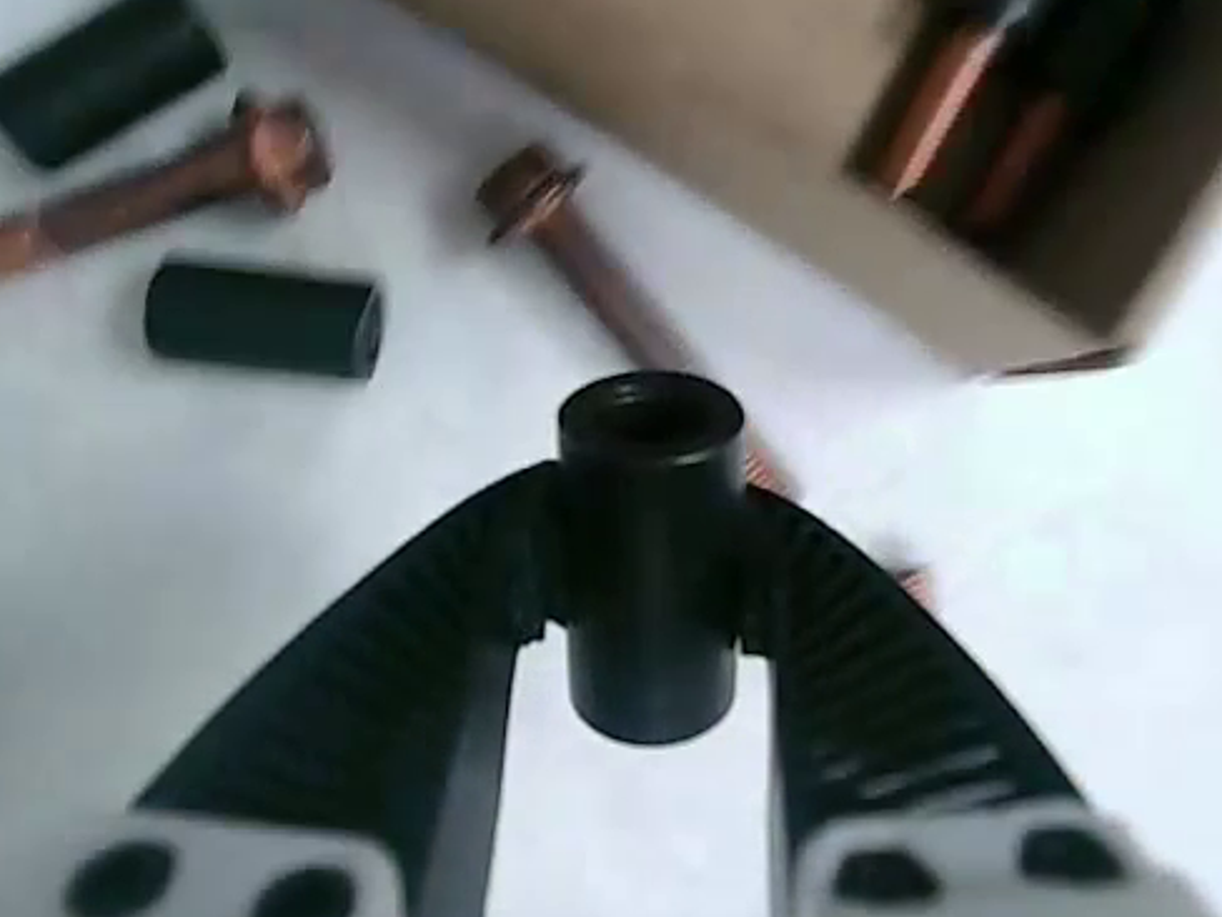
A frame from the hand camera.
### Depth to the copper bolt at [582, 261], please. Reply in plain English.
Looks like 18.3 cm.

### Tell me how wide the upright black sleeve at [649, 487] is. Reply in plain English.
2.1 cm, roughly.

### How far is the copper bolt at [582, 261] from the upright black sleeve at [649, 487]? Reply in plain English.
Somewhere around 7.3 cm.

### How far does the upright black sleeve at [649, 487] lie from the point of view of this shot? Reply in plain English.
Approximately 11.7 cm.

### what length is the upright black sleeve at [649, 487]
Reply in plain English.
Roughly 4.4 cm at its longest.

